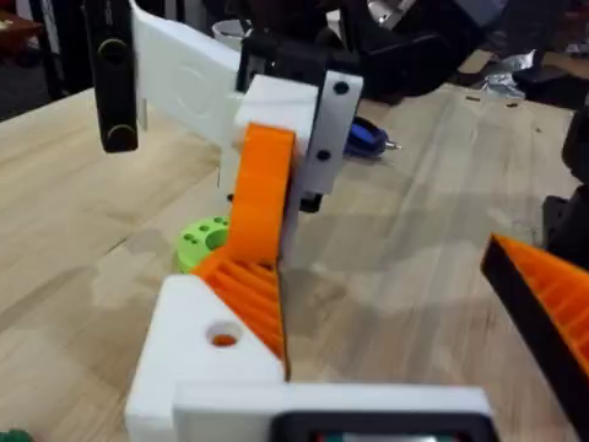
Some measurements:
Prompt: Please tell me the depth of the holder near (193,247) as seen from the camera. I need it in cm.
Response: 40.1

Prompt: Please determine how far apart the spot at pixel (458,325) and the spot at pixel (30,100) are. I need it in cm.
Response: 312.4

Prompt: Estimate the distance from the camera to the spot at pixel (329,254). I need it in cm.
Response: 44.5

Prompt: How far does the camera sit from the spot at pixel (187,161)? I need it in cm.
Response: 56.9

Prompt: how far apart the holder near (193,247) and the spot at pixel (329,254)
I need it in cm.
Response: 13.4

